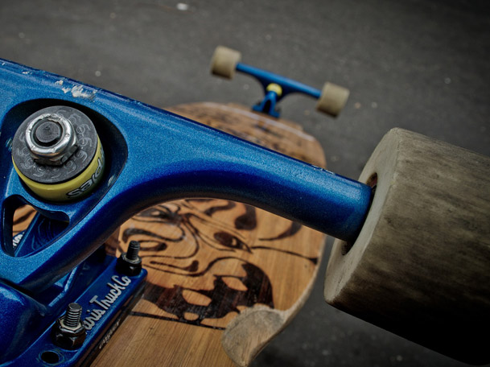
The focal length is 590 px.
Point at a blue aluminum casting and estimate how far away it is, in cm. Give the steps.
Pixel: (277, 80)
Edges: (236, 69), (318, 98)
Size in pixels = sqrt((318 - 236)^2 + (98 - 69)^2) = 87 px
Actual size: about 15.6 cm
Distance = focal length * actual size / size in pixels = 590 * 15.6 / 87 = 105.8 cm
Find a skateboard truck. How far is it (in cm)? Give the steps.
Pixel: (277, 84)
Edges: (212, 62), (342, 107)
Size in pixels = sqrt((342 - 212)^2 + (107 - 62)^2) = 138 px
Actual size: about 24.4 cm
Distance = focal length * actual size / size in pixels = 590 * 24.4 / 138 = 104.3 cm
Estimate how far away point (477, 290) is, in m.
0.300
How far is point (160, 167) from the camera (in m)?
0.346
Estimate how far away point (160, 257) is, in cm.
56.5
